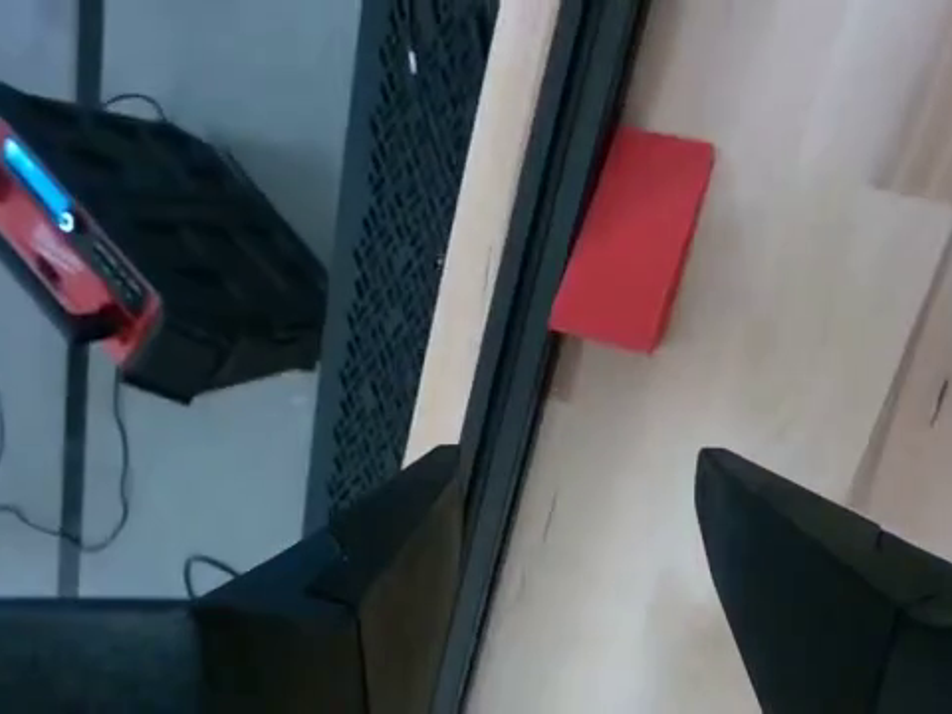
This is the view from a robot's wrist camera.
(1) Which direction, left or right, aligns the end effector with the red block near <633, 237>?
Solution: Pretty sure it's right.
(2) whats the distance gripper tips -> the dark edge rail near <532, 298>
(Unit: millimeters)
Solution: I'd put it at 92 millimeters.
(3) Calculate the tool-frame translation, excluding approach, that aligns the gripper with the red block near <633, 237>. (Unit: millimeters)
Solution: The gripper should go 20 millimeters right and 27 millimeters up.
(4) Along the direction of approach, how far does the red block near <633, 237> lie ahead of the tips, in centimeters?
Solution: Still 8.7 centimeters.
